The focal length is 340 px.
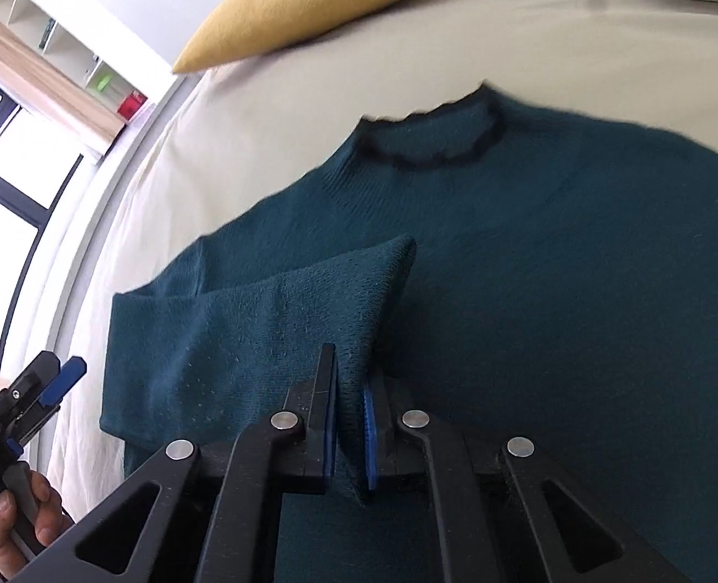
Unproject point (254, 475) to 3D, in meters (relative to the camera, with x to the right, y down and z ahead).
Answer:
(-0.022, 0.041, 0.064)

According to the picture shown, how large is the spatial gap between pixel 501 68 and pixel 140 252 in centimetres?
38.0

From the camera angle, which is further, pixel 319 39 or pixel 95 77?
pixel 95 77

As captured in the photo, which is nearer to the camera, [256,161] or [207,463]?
[207,463]

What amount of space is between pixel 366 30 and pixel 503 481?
0.380 m

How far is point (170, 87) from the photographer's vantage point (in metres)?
1.215

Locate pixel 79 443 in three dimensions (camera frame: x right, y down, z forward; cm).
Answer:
(-30.3, 17.5, 24.9)

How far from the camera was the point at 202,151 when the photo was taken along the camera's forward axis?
0.337 meters

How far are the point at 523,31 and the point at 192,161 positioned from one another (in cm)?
36.5

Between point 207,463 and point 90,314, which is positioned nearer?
point 207,463

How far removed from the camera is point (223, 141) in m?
0.316

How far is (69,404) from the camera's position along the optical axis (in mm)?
297

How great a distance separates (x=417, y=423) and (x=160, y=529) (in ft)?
0.216

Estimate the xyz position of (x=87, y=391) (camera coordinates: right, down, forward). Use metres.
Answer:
(-0.300, 0.118, 0.276)

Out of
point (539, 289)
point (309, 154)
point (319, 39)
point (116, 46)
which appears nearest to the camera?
point (539, 289)

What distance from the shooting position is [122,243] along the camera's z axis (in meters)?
0.371

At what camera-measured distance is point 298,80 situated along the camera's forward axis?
290 millimetres

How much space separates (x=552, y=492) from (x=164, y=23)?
2.048 metres

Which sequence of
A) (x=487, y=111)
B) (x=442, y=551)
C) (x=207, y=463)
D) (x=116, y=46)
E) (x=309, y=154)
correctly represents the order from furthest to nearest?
1. (x=116, y=46)
2. (x=309, y=154)
3. (x=487, y=111)
4. (x=207, y=463)
5. (x=442, y=551)

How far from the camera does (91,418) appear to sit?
24.9cm

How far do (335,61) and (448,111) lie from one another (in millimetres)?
170

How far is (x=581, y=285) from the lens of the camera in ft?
0.374

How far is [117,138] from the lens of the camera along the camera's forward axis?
5.365ft
